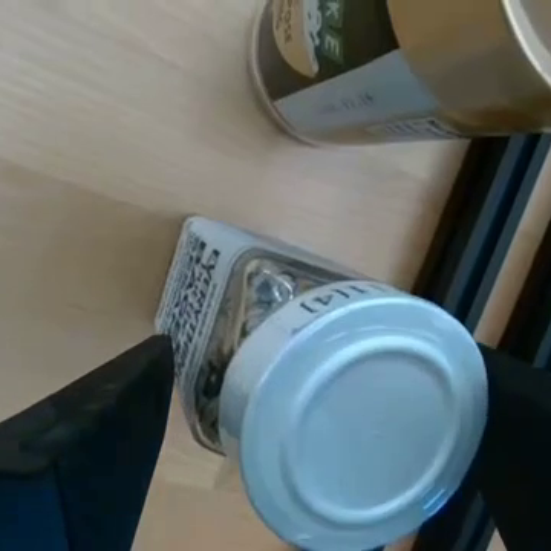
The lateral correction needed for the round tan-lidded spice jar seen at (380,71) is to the right.
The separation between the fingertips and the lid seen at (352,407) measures 2.8 centimetres.
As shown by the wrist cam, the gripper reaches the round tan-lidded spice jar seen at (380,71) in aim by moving up.
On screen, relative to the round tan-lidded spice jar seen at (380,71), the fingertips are lower.
